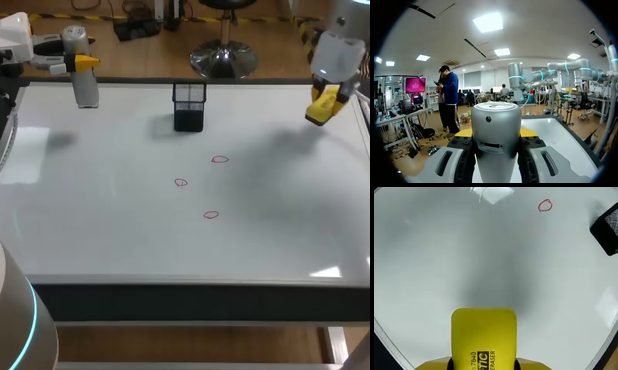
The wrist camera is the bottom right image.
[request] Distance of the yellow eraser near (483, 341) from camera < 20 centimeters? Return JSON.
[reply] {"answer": true}
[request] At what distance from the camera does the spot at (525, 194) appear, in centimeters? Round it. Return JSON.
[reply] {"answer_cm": 25}
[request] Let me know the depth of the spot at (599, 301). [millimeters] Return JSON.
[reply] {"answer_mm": 223}
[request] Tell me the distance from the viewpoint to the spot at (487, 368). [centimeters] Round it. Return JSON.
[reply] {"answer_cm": 9}
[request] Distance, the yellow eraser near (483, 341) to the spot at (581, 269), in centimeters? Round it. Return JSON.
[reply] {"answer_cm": 22}
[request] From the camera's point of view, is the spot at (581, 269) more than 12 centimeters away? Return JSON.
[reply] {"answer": true}
